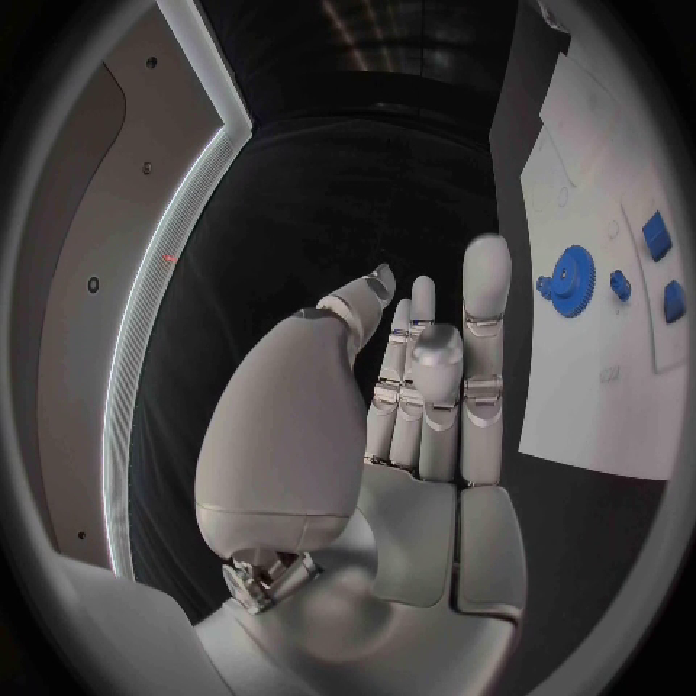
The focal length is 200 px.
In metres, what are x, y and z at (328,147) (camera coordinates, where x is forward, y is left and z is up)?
(0.777, 0.108, 0.802)

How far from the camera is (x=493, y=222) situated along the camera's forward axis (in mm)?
528

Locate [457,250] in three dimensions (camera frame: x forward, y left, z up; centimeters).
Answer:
(52.6, -33.1, 24.5)

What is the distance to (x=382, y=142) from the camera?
27.11 inches

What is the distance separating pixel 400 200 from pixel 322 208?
298 mm

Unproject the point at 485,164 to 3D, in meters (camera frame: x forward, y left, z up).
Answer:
(0.576, -0.574, 0.629)

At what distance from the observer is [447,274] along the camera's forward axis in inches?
20.85

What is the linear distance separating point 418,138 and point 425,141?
0.037m

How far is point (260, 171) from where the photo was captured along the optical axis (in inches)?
35.76

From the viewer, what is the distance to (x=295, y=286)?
643mm

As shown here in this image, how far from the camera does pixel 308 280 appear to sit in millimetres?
633

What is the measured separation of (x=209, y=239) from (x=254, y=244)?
0.444 metres

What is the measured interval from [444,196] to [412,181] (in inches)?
5.03

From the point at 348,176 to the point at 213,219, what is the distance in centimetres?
88.0

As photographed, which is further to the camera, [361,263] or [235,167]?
[235,167]

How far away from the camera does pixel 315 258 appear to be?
64.3 centimetres

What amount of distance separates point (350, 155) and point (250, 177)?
65.6cm

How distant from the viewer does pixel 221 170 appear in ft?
3.534

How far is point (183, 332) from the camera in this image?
0.802m

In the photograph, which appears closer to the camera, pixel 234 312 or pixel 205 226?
pixel 234 312

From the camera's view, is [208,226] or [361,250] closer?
[361,250]
